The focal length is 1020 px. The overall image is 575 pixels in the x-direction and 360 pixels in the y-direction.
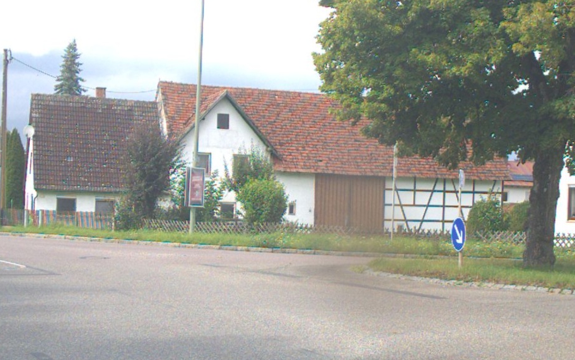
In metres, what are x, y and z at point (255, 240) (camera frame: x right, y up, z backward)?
(-1.01, -1.78, -31.15)

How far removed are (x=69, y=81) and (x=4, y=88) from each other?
2685 centimetres

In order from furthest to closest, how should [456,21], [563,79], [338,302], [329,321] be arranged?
1. [563,79]
2. [456,21]
3. [338,302]
4. [329,321]

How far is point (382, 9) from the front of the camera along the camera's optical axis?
18.6m

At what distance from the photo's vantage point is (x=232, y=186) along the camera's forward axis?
46.0 meters

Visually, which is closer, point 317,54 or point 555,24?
point 555,24

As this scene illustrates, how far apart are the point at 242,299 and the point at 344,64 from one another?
303 inches

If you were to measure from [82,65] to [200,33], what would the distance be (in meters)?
44.1

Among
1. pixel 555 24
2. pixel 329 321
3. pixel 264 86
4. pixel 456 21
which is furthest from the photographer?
pixel 264 86

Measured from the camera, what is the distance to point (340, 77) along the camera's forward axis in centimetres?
1960

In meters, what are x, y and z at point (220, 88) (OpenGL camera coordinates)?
(-4.06, 5.26, -61.16)

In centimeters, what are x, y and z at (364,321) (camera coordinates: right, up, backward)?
(93, -164, -1235)

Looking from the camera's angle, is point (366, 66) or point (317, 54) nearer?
point (366, 66)

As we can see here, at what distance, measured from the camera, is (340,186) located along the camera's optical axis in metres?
59.2

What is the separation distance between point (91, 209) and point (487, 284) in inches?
1548

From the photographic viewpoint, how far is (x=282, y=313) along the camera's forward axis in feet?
43.0

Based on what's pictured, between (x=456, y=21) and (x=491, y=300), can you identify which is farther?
(x=456, y=21)

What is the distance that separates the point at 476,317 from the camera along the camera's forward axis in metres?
13.1

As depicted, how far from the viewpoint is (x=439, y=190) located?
61.1 meters

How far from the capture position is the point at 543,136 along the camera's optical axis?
2020cm

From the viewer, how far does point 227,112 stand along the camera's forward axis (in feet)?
187

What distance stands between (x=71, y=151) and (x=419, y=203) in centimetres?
2050

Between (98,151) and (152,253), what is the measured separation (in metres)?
30.7
